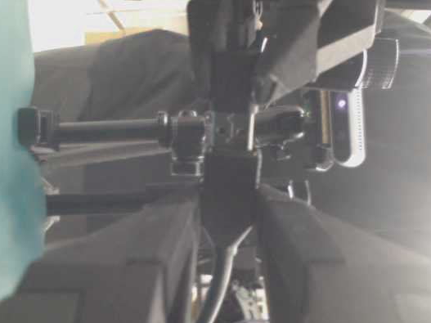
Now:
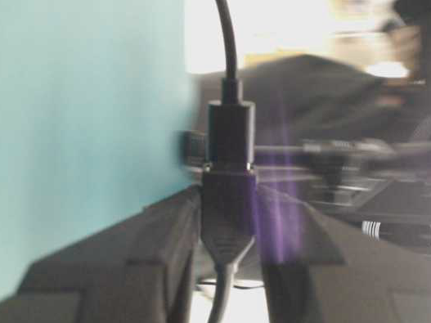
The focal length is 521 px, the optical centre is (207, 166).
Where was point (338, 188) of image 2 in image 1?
[192, 159]
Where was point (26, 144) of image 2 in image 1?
out of view
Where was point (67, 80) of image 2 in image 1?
out of view
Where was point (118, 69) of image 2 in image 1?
out of view
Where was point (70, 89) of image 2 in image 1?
out of view
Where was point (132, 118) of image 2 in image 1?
out of view
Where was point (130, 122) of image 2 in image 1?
out of view
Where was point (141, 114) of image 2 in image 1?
out of view
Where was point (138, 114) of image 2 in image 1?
out of view
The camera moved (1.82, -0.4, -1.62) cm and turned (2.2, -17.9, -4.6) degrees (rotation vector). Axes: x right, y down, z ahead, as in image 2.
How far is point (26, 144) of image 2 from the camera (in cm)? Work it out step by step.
Match in image 1: out of view, so can't triangulate
Depth ~ 28.9 cm
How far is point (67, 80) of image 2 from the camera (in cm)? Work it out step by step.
Match in image 1: out of view, so can't triangulate
Depth ~ 32.2 cm
